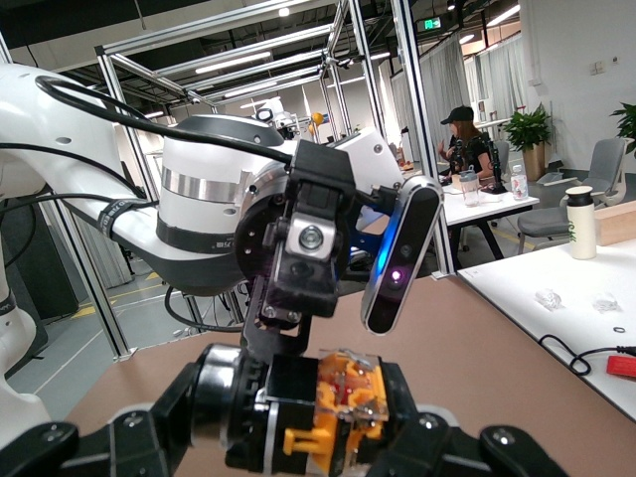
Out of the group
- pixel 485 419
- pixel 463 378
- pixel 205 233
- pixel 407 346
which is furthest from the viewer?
pixel 407 346

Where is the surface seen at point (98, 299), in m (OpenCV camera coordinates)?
(-0.748, 0.200, 1.289)

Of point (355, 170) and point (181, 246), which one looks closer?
point (355, 170)

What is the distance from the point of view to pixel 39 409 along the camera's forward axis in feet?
2.15

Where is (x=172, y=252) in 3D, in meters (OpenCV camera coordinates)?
(-0.123, 0.010, 0.318)

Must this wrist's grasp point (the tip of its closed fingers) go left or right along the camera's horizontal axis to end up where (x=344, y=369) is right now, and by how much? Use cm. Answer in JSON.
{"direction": "right", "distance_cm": 1.9}

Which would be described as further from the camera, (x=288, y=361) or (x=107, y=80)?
(x=107, y=80)

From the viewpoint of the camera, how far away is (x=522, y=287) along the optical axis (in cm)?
111.4

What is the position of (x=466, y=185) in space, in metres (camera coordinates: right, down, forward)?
(0.830, -0.313, 2.180)

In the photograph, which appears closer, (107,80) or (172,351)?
(172,351)

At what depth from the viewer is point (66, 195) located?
36.2 cm

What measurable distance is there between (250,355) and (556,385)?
791mm

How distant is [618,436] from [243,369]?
0.72 metres

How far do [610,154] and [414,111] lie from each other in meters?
1.91

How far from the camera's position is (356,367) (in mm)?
138

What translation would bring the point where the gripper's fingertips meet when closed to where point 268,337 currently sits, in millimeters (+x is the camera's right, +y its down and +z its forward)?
(-12, -17, 7)

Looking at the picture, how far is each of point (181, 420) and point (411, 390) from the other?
0.77 m

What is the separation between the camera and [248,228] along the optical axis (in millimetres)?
190

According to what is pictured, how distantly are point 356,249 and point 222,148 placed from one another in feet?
0.41

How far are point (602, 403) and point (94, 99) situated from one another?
871 millimetres

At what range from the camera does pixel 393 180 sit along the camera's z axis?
0.841ft

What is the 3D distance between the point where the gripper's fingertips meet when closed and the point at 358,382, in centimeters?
4.2

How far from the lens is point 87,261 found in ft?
4.16

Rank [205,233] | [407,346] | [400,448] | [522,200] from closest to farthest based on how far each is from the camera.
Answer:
1. [400,448]
2. [205,233]
3. [407,346]
4. [522,200]

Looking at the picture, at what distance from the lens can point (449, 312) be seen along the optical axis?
108.3cm

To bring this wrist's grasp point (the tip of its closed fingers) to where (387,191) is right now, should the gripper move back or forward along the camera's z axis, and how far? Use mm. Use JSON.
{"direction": "forward", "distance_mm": 30}

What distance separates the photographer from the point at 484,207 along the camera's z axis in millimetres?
2128
